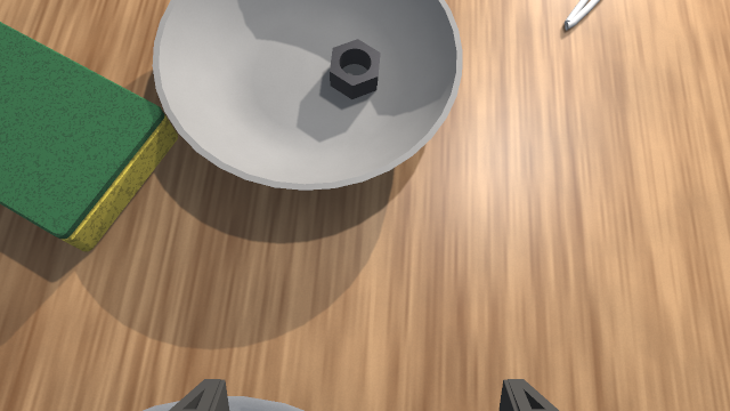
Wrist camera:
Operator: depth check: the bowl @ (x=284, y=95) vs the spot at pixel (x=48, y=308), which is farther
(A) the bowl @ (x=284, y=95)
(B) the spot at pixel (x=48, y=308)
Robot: A
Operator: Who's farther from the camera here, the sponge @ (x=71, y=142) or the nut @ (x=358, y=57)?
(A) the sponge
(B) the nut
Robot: B
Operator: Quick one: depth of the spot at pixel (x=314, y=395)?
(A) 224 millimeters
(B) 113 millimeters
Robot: A
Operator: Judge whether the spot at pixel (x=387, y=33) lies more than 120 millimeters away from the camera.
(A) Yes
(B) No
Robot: A
